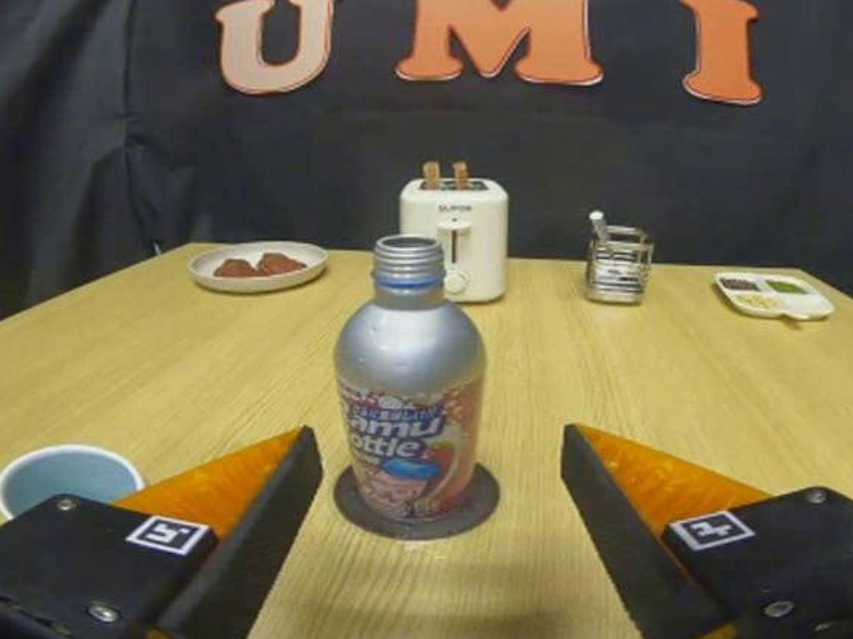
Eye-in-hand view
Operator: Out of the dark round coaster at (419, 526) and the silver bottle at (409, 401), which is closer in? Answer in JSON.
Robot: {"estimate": "silver bottle"}
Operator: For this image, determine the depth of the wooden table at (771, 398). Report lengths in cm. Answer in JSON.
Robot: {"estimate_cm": 33.7}
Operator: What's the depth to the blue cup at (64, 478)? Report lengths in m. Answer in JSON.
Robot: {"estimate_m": 0.161}
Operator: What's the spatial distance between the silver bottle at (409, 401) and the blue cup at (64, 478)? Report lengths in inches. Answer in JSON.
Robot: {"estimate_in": 6.9}
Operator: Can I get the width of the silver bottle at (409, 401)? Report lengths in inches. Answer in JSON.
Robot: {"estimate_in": 2.5}
